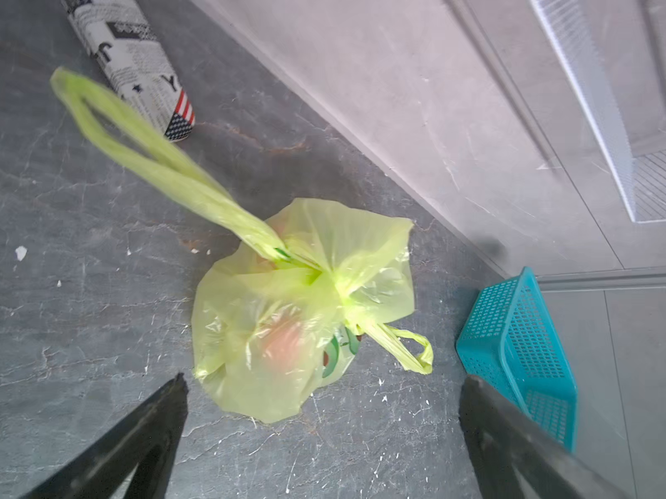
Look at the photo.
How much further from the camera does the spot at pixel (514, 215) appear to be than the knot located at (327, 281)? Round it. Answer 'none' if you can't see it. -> about 0.36 meters
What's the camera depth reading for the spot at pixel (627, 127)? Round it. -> about 0.38 meters
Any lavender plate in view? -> no
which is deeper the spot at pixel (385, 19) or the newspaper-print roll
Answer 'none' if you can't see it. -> the spot at pixel (385, 19)
